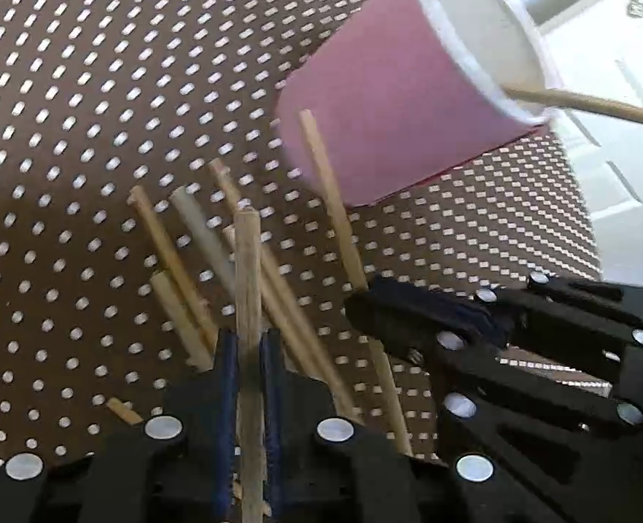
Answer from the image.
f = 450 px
farther object (the stick at <248, 335> | the surface at <224, 414>) = stick at <248, 335>
the stick at <248, 335> distance from the surface at <200, 53> (centimetres) = 14.7
depth at the surface at <200, 53> (centimetres) = 19.5
lens-to-surface at <134, 1> distance (centimetres) = 18.0
the surface at <73, 319> range from camera (centimetres) = 14.8
